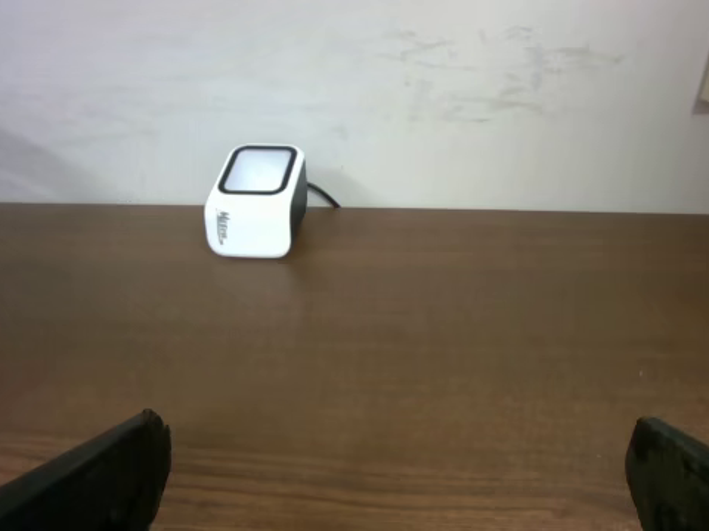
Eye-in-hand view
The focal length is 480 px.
What distance is the spot at pixel (529, 139) from the camera at?
22.4 inches
Which object lies further away from the lens, the spot at pixel (189, 102) or the spot at pixel (641, 357)?
The spot at pixel (189, 102)
How much distance separates the camera from the spot at pixel (498, 101)?
21.7 inches
How far is the spot at pixel (166, 43) from me, looking through this camera?
22.3 inches
Report the depth value at the spot at pixel (690, 183).
22.5 inches
Looking at this photo, what's the depth of the spot at pixel (194, 499)?
10.9 inches
In three-dimensional space, how far apart are the spot at pixel (498, 101) and the spot at pixel (641, 357)?
13.2 inches
